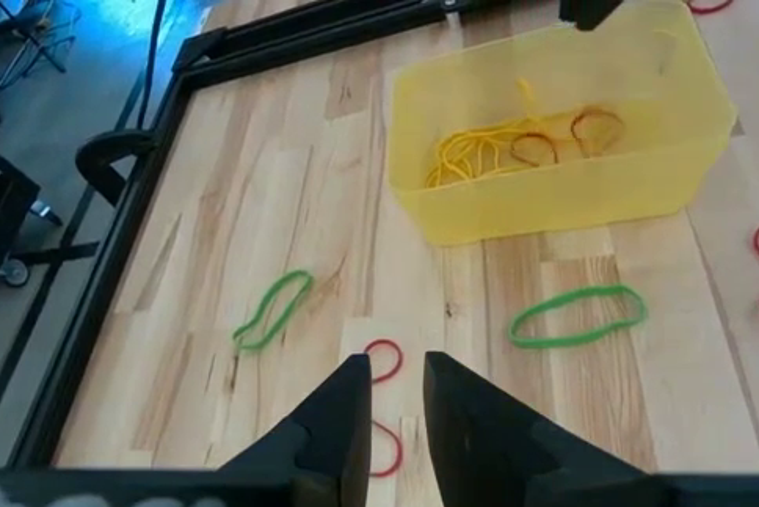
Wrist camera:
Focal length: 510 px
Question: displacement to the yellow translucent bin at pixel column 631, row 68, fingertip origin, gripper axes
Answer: 178 mm right, 79 mm up and 280 mm forward.

